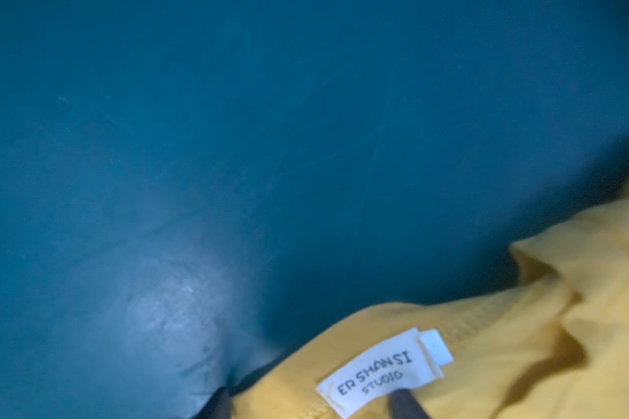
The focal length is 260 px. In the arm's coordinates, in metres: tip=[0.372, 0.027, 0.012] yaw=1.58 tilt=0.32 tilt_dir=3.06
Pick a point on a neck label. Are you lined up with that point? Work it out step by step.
Neck label: pixel (383, 372)
Spot straight below the gripper: (309, 383)
Error right in the image ≈ 0.023 m
Error up in the image ≈ 0.010 m
Image right, in the arm's axes = (cos(yaw), sin(yaw)) = (cos(1.58), sin(1.58)) = (-0.009, 1.000)
Image up, in the arm's axes = (-sin(yaw), cos(yaw)) = (-1.000, -0.009)
Move = error right * image right + error up * image up = 0.023 * (-0.009, 1.000) + 0.010 * (-1.000, -0.009) = (-0.010, 0.023) m
Goal = tip + move = (0.372, 0.027) + (-0.010, 0.023) = (0.362, 0.050) m
Length of the move = sqrt((-0.010)^2 + 0.023^2) = 0.025 m
Lined up (within 0.02 m)? 0.025 >= 0.02, so no
